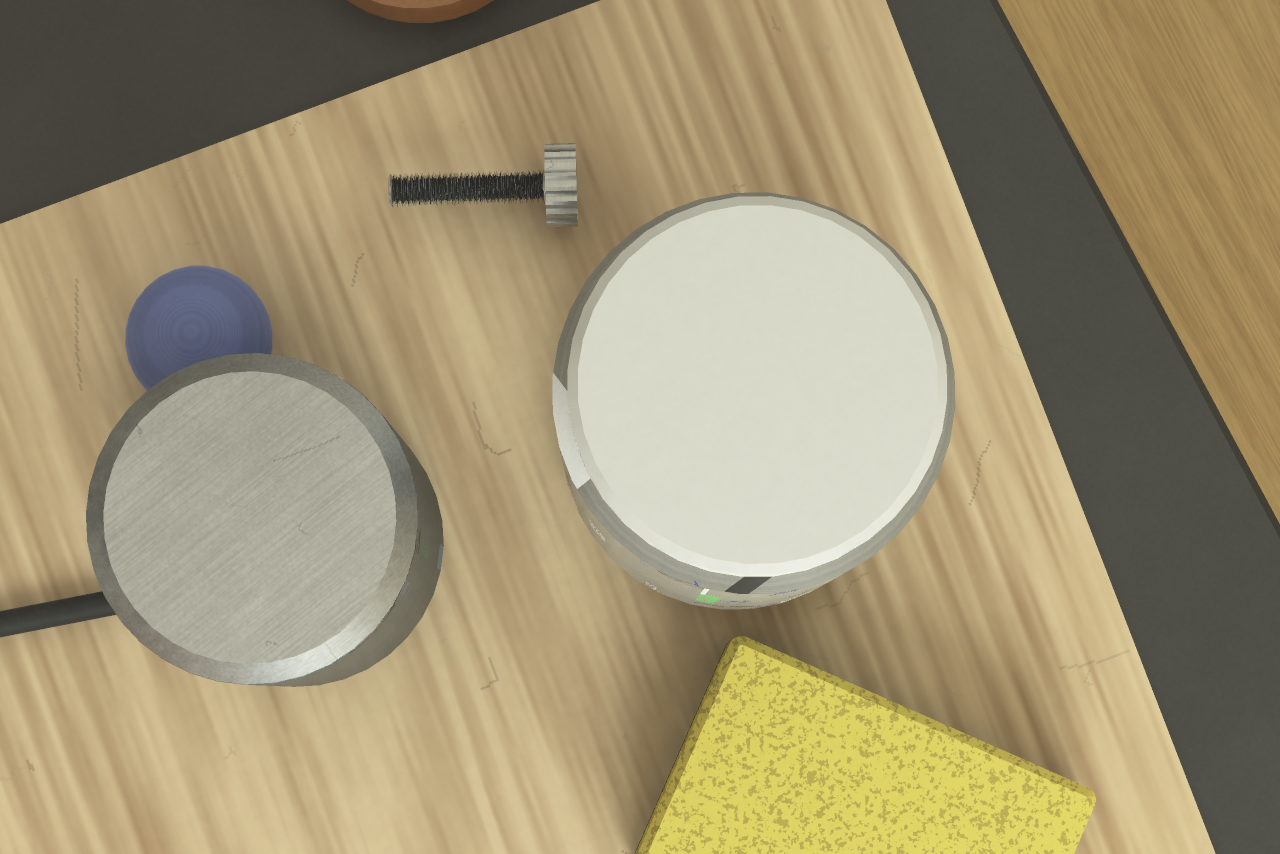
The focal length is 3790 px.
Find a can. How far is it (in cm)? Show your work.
Position in the image: (263, 524)
Edges: (258, 684), (271, 354)
Size in the image = √((271 − 258)² + (684 − 354)²) = 330 px
Physical size ≈ 6.6 cm
Distance from the camera = focal length × physical size / size in the image = 3790 × 6.6 / 330 = 75.8 cm
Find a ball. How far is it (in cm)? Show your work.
Position in the image: (193, 322)
Edges: (125, 340), (260, 300)
Size in the image = √((260 − 125)² + (340 − 300)²) = 141 px
Physical size ≈ 3.1 cm
Distance from the camera = focal length × physical size / size in the image = 3790 × 3.1 / 141 = 83.3 cm
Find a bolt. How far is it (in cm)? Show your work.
Position in the image: (503, 187)
Edges: (389, 191), (576, 184)
Size in the image = √((576 − 389)² + (191 − 184)²) = 187 px
Physical size ≈ 4.3 cm
Distance from the camera = focal length × physical size / size in the image = 3790 × 4.3 / 187 = 87.1 cm
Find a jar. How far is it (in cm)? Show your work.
Position in the image: (751, 399)
Edges: (574, 500), (925, 290)
Size in the image = √((925 − 574)² + (500 − 290)²) = 409 px
Physical size ≈ 8.0 cm
Distance from the camera = focal length × physical size / size in the image = 3790 × 8.0 / 409 = 74.1 cm
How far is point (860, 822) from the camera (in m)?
0.83
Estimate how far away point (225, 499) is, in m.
0.75
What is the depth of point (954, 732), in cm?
83.8
